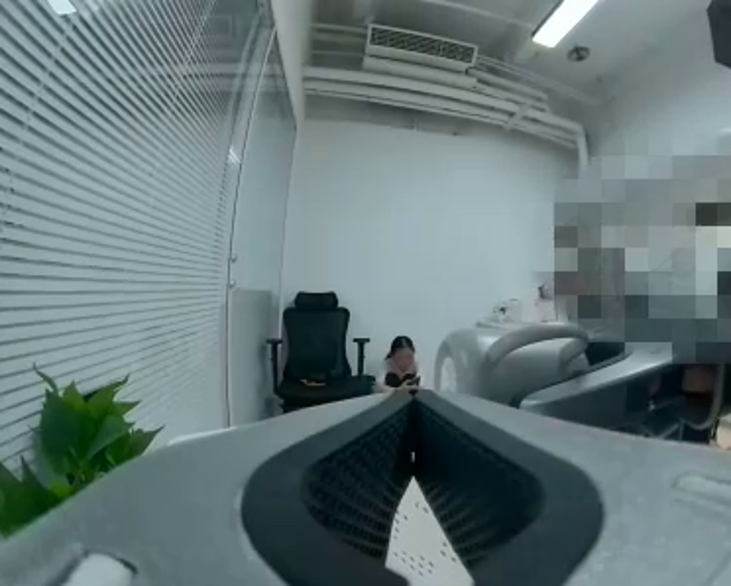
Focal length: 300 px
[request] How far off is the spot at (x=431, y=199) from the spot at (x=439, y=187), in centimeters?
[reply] The distance is about 14.8 centimeters.
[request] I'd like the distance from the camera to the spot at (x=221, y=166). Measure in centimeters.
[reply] The camera is 101.8 centimeters from the spot at (x=221, y=166).
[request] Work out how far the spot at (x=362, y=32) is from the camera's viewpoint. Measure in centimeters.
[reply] Looks like 189.4 centimeters.
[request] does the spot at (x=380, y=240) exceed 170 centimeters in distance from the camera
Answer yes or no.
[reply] Yes.
